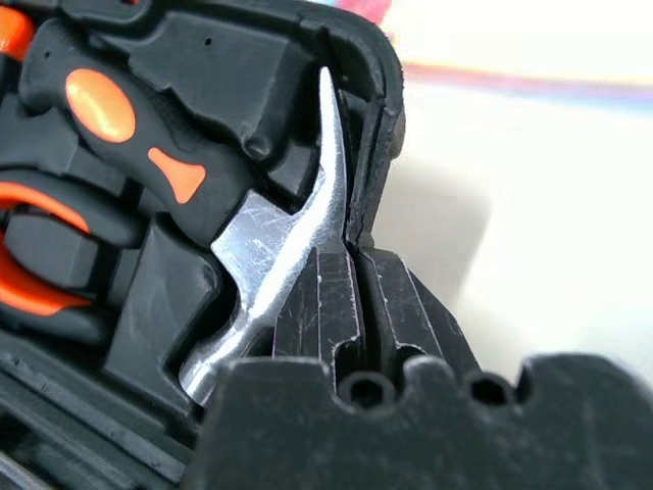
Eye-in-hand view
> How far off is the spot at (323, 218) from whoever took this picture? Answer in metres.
0.106 m
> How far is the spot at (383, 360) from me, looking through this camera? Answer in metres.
0.066 m
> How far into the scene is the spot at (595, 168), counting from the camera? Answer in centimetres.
17.9 cm
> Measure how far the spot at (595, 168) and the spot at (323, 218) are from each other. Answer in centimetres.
14.4 cm
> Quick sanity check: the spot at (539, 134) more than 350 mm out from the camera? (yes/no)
no
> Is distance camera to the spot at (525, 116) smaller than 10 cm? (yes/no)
no
